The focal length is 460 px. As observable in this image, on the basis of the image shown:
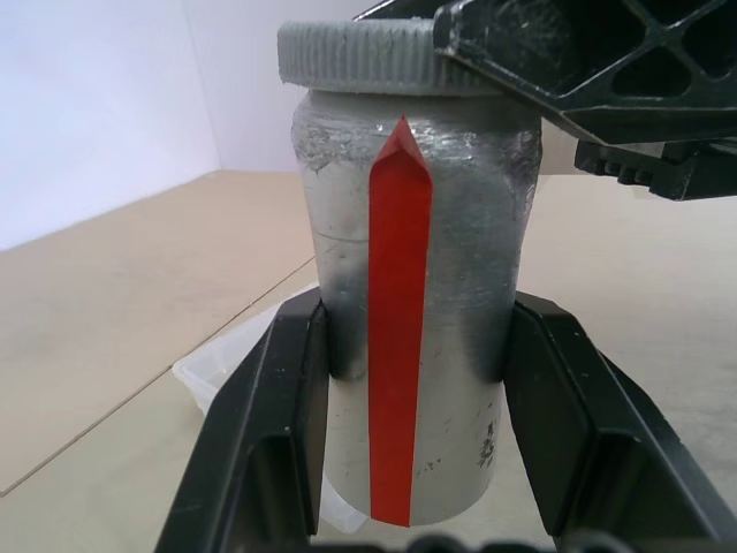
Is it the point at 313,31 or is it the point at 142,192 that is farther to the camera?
the point at 142,192

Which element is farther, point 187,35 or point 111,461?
point 187,35

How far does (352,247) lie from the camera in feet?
0.239

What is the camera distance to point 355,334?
0.081m

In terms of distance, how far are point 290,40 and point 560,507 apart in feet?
0.264

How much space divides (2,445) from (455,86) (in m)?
0.287

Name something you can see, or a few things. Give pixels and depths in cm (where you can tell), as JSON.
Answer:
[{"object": "jar", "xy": [461, 230], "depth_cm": 6.8}, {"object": "clear box", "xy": [225, 369]}]

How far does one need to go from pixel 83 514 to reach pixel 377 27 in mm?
222

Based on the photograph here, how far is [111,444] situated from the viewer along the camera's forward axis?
0.741 ft

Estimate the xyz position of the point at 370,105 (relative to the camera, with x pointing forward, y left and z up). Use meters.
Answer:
(0.066, 0.000, 0.025)

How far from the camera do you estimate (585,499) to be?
0.213ft

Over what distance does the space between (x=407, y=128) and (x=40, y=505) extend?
0.232 metres

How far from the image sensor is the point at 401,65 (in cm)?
6.1

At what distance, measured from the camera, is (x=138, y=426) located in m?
0.235

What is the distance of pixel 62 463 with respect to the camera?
0.710 feet

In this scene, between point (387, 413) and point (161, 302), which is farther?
point (161, 302)

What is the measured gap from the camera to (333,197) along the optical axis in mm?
72

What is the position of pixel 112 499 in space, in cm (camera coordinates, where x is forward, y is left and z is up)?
(19.4, 11.1, -9.7)
